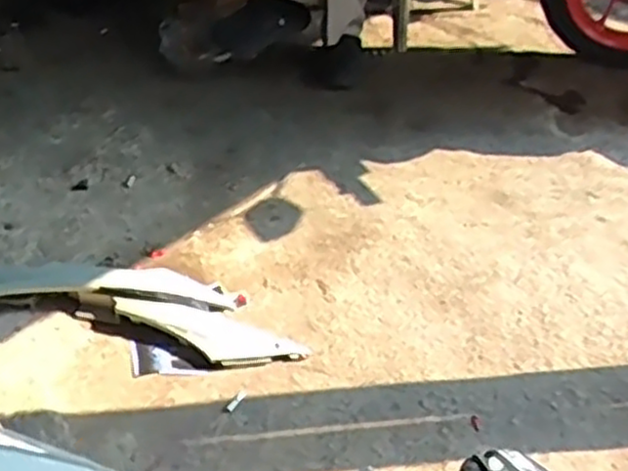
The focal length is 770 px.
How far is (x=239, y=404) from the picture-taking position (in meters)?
1.184

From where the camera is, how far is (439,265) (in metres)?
1.438

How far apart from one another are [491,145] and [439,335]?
2.668ft

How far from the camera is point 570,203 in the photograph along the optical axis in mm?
1663

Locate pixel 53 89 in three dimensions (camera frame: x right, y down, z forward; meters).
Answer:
(-0.670, -0.375, 1.968)

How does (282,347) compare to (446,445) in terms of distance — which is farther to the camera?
(282,347)

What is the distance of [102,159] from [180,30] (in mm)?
518

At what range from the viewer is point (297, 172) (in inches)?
65.67

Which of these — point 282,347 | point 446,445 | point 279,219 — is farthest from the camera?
point 279,219

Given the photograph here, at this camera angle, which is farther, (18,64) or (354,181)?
(18,64)

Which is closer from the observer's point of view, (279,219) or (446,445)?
(446,445)

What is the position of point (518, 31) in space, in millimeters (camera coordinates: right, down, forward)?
(604, -602, 2271)

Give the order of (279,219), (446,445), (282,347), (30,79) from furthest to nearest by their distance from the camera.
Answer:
1. (30,79)
2. (279,219)
3. (282,347)
4. (446,445)

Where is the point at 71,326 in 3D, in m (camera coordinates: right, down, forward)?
(-0.415, 0.156, 1.311)

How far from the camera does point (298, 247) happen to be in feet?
4.848

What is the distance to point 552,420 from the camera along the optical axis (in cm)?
116.4

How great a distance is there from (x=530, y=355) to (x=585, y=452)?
191 millimetres

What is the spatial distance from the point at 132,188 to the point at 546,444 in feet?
3.181

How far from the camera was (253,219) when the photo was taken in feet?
4.990

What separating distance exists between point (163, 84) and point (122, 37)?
0.230 m

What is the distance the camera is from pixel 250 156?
170.1 centimetres

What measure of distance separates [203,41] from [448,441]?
1.296 m

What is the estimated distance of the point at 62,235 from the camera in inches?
59.31
